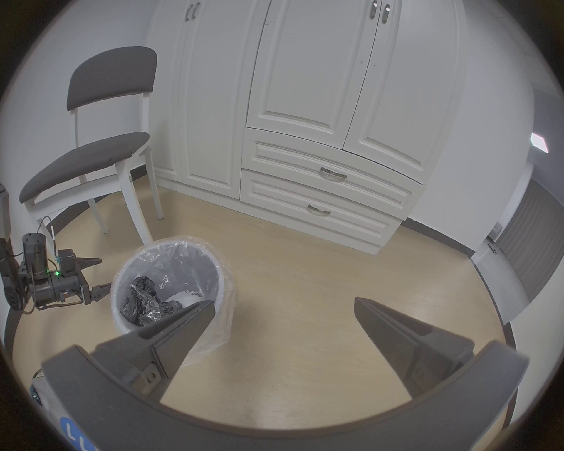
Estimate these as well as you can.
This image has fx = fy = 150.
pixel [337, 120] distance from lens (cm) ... 46
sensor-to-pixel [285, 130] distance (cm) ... 53
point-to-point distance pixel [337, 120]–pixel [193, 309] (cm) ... 63
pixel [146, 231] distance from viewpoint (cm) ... 33
